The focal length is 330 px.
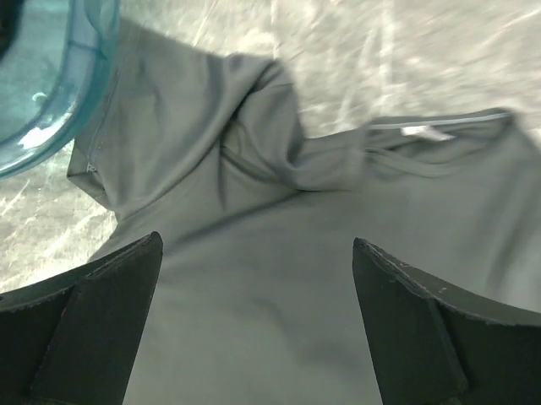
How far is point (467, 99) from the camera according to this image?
0.984 ft

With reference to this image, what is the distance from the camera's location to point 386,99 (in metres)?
0.287

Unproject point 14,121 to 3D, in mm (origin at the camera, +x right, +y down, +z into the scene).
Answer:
(-185, -60, 238)

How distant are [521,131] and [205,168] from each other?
29.8 cm

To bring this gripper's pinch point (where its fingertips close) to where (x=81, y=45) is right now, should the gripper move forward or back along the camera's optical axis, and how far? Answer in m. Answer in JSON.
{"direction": "forward", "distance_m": 0.022}

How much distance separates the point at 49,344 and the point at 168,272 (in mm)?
196

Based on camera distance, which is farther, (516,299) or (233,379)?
(516,299)

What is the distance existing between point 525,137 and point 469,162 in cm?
6.4

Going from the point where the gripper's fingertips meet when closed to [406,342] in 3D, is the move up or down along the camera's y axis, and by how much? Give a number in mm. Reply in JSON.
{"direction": "down", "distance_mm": 21}

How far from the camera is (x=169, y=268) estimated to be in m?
0.267

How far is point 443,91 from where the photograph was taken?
295 mm

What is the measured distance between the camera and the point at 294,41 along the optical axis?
0.270 meters

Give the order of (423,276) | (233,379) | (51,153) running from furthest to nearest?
(233,379), (51,153), (423,276)

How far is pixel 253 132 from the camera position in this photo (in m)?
0.269

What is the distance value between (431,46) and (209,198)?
236 mm

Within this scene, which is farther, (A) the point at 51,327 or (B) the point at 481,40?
(B) the point at 481,40

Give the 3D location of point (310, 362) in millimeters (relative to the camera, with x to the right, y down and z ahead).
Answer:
(37, 141, 293)

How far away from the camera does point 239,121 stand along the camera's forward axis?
0.267m

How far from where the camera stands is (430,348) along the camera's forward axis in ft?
0.252

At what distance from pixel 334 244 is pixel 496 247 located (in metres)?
0.166

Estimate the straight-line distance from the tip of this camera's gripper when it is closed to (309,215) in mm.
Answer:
140

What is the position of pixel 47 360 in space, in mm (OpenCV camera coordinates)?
(-50, 35, 74)

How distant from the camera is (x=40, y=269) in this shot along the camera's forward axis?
0.251 m

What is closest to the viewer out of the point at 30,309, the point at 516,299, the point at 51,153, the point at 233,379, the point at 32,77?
the point at 30,309

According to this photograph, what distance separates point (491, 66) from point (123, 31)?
0.320 m

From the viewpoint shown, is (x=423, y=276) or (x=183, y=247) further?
(x=183, y=247)

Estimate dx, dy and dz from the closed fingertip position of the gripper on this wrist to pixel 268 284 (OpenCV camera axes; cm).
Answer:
(0.5, 5.1, 13.2)
